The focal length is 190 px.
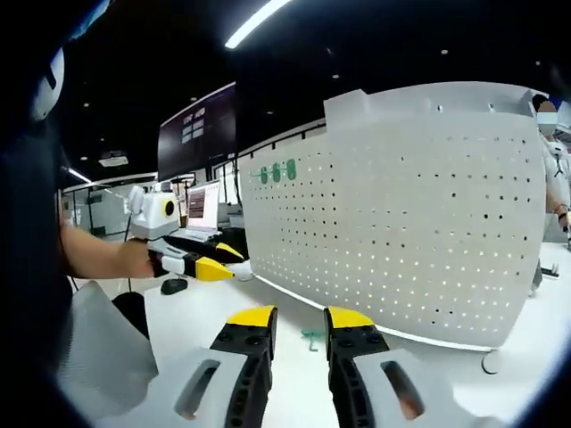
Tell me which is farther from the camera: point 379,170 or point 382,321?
point 382,321

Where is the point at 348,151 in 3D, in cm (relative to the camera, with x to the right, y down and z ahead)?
(8.6, -11.5, 29.4)

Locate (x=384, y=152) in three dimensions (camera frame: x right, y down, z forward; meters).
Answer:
(0.132, -0.101, 0.249)

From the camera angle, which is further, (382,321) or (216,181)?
(216,181)

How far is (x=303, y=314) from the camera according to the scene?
0.385 meters

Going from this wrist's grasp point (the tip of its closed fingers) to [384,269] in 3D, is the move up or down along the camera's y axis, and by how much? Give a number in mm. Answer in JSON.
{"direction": "down", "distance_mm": 27}

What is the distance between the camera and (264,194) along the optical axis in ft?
1.579

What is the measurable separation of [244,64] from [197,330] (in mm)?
2697

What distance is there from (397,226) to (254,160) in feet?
1.297

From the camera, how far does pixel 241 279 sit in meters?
0.577

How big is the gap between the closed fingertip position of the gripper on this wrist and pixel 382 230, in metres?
0.196

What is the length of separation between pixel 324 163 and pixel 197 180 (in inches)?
175.66

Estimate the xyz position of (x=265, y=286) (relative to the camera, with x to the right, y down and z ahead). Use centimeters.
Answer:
(-9.3, 19.7, 52.8)

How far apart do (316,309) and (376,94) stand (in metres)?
3.073

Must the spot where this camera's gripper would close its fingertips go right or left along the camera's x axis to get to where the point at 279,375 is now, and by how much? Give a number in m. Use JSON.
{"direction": "left", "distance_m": 0.038}

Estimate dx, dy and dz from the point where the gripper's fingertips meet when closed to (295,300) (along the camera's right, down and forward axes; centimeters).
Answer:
(-1.4, 14.8, 31.5)

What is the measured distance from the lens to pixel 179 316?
1.181 feet

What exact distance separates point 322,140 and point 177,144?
32.18 inches

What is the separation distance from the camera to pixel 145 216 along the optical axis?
0.198m

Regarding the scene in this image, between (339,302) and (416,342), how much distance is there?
18.3 cm

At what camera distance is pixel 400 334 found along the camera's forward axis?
26.1 cm

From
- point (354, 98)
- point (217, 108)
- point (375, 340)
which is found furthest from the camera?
point (354, 98)

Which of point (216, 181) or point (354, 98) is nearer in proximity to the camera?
point (216, 181)

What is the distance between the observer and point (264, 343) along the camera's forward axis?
2.48 inches

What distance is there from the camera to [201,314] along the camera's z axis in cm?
38.0

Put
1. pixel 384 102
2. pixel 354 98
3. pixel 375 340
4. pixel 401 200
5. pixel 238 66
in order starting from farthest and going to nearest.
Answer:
pixel 354 98 > pixel 384 102 > pixel 238 66 > pixel 401 200 > pixel 375 340

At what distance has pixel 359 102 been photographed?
2.444 meters
